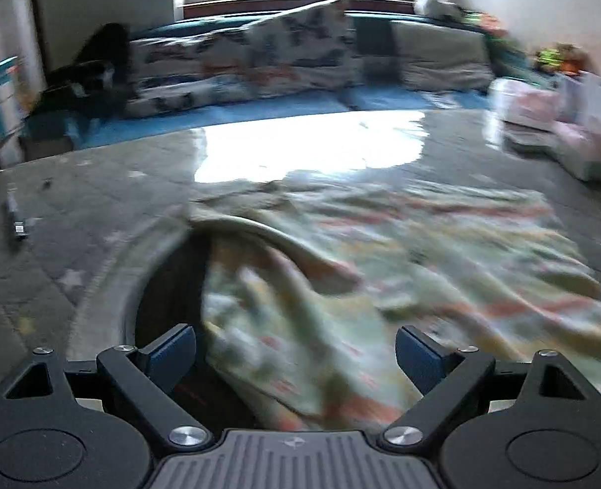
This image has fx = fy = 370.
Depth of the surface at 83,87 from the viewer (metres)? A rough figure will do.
The depth is 1.14 metres.
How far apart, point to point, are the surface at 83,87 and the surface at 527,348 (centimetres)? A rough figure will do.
Around 151 centimetres, point to point.
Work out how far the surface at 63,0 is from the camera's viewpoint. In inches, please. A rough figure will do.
Estimated at 52 inches.
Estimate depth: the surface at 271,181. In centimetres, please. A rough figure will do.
The surface at 271,181 sits about 38 centimetres away.
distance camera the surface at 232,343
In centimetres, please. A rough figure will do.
Around 21 centimetres.
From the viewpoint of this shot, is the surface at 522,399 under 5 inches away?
Yep.
